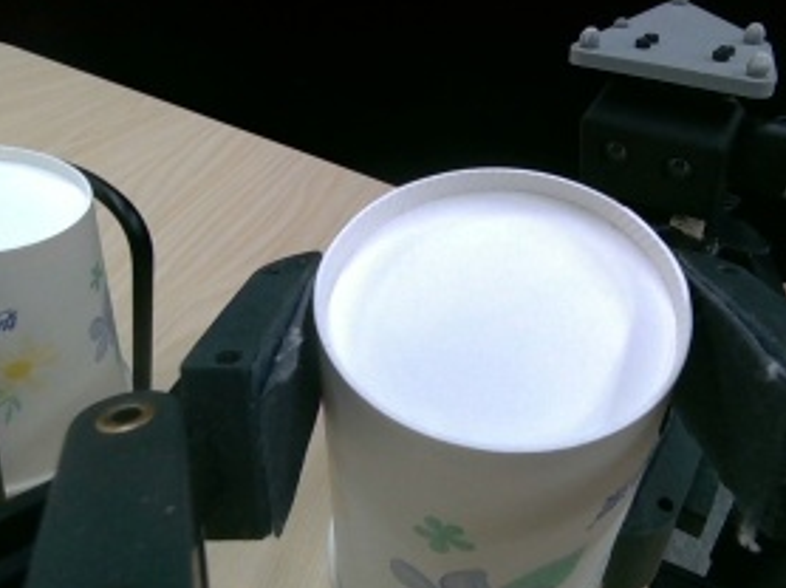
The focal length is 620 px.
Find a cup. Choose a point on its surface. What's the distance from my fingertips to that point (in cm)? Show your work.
Where the fingertips would meet: pixel (488, 298), depth ≈ 11.4 cm
Cup: pixel (499, 309), depth ≈ 8.5 cm
Forward = object depth - fingertip depth = 8.5 - 11.4 = -2.9 cm
Right of the fingertips ≈ -0.1 cm
Down from the fingertips ≈ 0.0 cm
Total distance = √(forward² + right² + down²) = √((-2.9)² + (-0.1)² + 0.0²) = 2.9 cm
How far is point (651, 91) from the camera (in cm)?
17.6
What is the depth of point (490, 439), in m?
0.073
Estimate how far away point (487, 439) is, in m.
0.073
